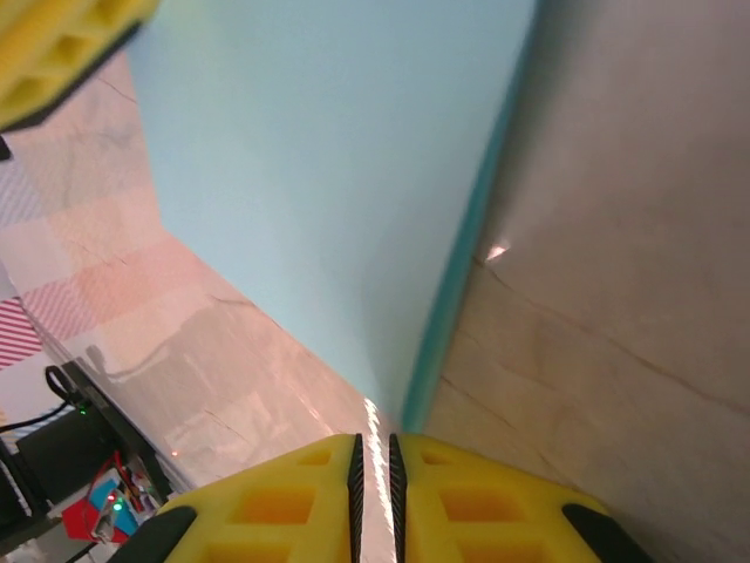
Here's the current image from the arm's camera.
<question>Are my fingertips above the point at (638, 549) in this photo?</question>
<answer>Yes.</answer>
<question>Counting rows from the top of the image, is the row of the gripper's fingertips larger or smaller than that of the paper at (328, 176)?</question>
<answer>Larger.</answer>
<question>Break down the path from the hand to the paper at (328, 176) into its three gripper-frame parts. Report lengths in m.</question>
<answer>Left by 0.008 m, up by 0.055 m, forward by 0.006 m.</answer>
